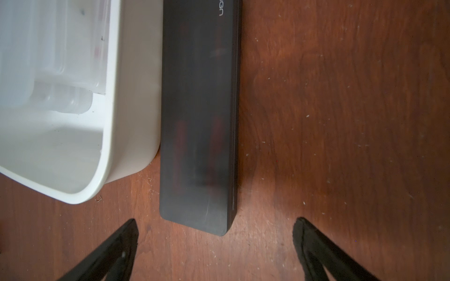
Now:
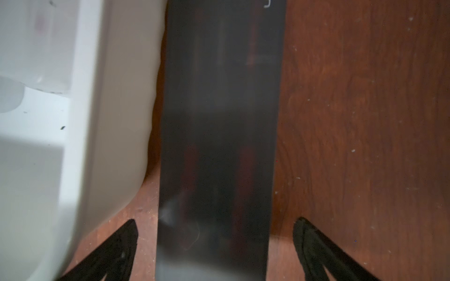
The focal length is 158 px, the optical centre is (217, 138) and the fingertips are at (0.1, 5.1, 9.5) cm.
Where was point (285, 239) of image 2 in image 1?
[256, 192]
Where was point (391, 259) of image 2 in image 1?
[347, 210]
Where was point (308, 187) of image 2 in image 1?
[271, 149]
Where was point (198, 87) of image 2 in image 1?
[183, 78]
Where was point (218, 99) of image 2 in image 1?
[196, 85]
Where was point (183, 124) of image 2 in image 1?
[175, 106]
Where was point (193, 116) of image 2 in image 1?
[180, 99]
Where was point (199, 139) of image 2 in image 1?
[185, 116]
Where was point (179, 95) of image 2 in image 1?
[171, 86]
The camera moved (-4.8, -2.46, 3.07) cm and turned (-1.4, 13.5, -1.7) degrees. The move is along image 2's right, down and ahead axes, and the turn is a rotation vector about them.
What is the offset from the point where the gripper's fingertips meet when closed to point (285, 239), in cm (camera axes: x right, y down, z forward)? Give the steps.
Same point in image 1: (256, 192)
Lens distortion: small
Corrected for the turn = (256, 192) rotated by (1.4, -13.5, 1.7) degrees = (216, 187)
Parallax in x = 216 − 285 = -69 px
Pixels from centre = 216 − 217 = -1 px
Depth = (focal length × move right − pixels from centre × move ahead) ÷ parallax = (158 × (-4.8) − (-1) × 3.07) ÷ (-69) = (-758.4 − (-3.07)) ÷ (-69) = -755.33 ÷ (-69) = 10.9 cm
Right of the camera ≈ 4.8 cm
Down from the camera ≈ 6.6 cm
Offset = (right, down, depth) − fingertips = (4.8, 6.6, 10.9) − (0.1, 5.1, 9.5) = (4.7, 1.5, 1.4) cm
Between the fingers? no
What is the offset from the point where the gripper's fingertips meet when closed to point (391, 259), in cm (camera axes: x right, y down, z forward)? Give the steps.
Same point in image 1: (347, 210)
Lens distortion: small
Corrected for the turn = (347, 210) rotated by (1.4, -13.5, 1.7) degrees = (291, 199)
Parallax in x = 291 − 391 = -100 px
Pixels from centre = 291 − 217 = 74 px
Depth = (focal length × move right − pixels from centre × move ahead) ÷ parallax = (158 × (-4.8) − 74 × 3.07) ÷ (-100) = (-758.4 − 227.18) ÷ (-100) = -985.58 ÷ (-100) = 9.9 cm
Right of the camera ≈ 11.0 cm
Down from the camera ≈ 7.1 cm
Offset = (right, down, depth) − fingertips = (11.0, 7.1, 9.9) − (0.1, 5.1, 9.5) = (10.9, 2.0, 0.4) cm
Between the fingers? no
